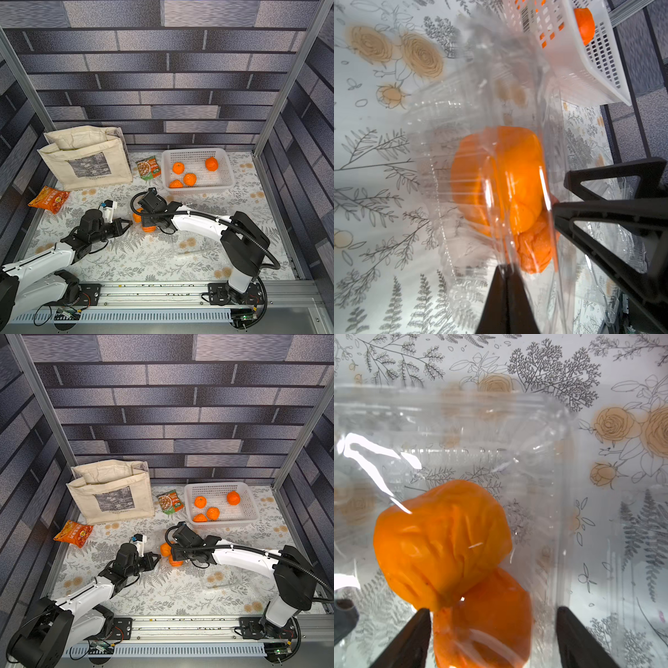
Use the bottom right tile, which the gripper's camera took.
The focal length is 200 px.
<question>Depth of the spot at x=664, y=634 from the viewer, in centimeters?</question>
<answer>15.0cm.</answer>
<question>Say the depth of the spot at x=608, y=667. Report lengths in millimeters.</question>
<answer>It's 62mm away.</answer>
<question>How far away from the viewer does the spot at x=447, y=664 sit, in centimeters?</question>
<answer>Approximately 10.5cm.</answer>
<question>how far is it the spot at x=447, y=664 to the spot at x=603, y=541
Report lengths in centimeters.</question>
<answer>Roughly 13.6cm.</answer>
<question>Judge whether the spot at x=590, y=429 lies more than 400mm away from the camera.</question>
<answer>no</answer>
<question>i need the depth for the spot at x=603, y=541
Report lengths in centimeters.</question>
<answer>Estimated at 16.3cm.</answer>
